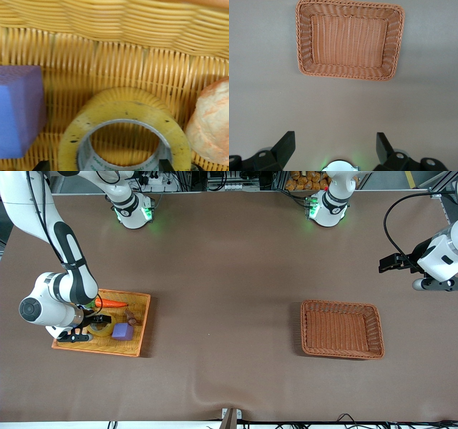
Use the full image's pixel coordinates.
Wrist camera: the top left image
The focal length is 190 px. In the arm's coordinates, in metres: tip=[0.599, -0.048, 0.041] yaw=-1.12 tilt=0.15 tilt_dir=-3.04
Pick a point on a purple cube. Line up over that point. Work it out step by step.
Purple cube: pixel (2, 109)
Spot straight below the gripper: (108, 141)
Offset right in the image: about -0.069 m
Offset up in the image: about 0.058 m
Image right, in the arm's axes = (cos(yaw), sin(yaw)) = (cos(-1.12), sin(-1.12)) = (0.436, -0.900)
Image up, in the arm's axes = (-sin(yaw), cos(yaw)) = (0.900, 0.436)
Move = offset right * image right + offset up * image up = -0.069 * (0.436, -0.900) + 0.058 * (0.900, 0.436) = (0.022, 0.087) m
New position = tip + move = (0.599, -0.048) + (0.022, 0.087) = (0.621, 0.039) m
Distance to move = sqrt(0.022^2 + 0.087^2) = 0.090 m
Lined up before the move (within 0.02 m)? 0.090 >= 0.02, so no
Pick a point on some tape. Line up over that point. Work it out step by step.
Tape: pixel (121, 108)
Spot straight below the gripper: (108, 141)
Offset right in the image: about 0.014 m
Offset up in the image: about 0.054 m
Image right, in the arm's axes = (cos(yaw), sin(yaw)) = (cos(-1.12), sin(-1.12)) = (0.436, -0.900)
Image up, in the arm's axes = (-sin(yaw), cos(yaw)) = (0.900, 0.436)
Move = offset right * image right + offset up * image up = 0.014 * (0.436, -0.900) + 0.054 * (0.900, 0.436) = (0.055, 0.011) m
New position = tip + move = (0.599, -0.048) + (0.055, 0.011) = (0.654, -0.037) m
Distance to move = sqrt(0.055^2 + 0.011^2) = 0.056 m
Lined up before the move (within 0.02 m)? 0.056 >= 0.02, so no
